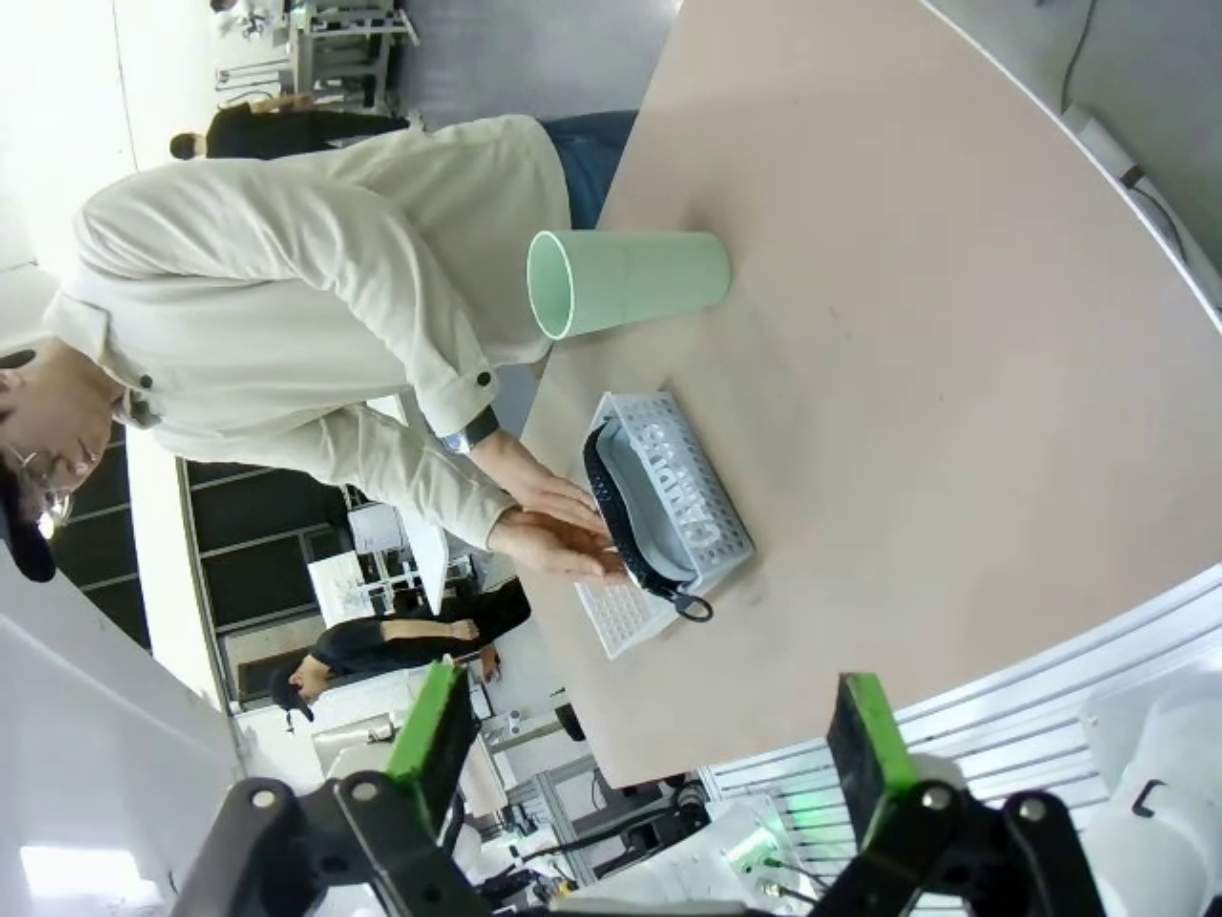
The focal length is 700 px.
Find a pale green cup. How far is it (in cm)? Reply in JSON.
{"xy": [592, 281], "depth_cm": 47.0}
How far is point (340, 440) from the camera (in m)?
0.888
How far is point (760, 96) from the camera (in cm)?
46.8
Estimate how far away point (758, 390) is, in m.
0.559
